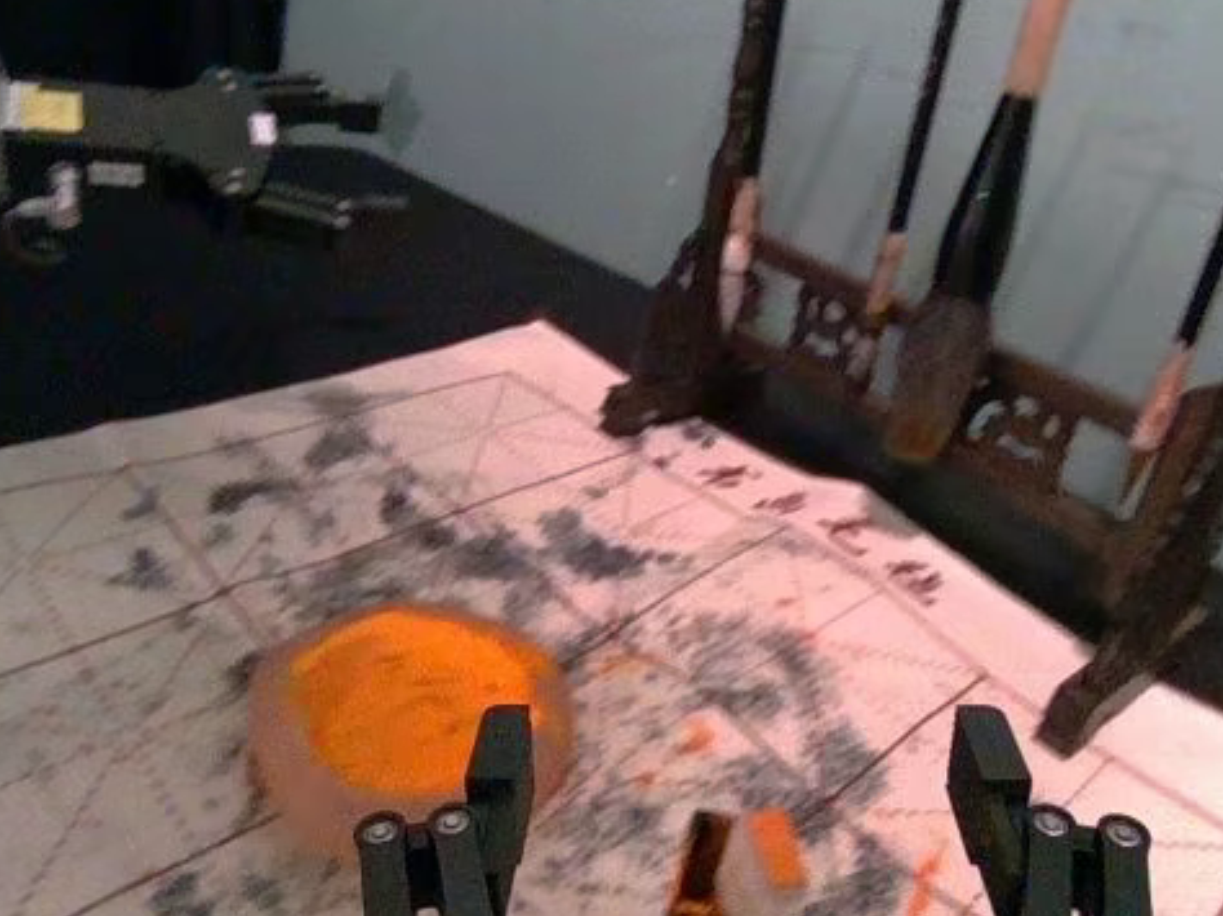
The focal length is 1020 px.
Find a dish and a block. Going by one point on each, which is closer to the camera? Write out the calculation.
Dish: at (414, 703), depth ≈ 31.1 cm
Block: at (767, 873), depth ≈ 19.8 cm
Depths: 19.8 < 31.1
Answer: block
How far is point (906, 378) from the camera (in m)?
0.39
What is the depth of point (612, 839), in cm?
28.7
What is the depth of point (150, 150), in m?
0.39
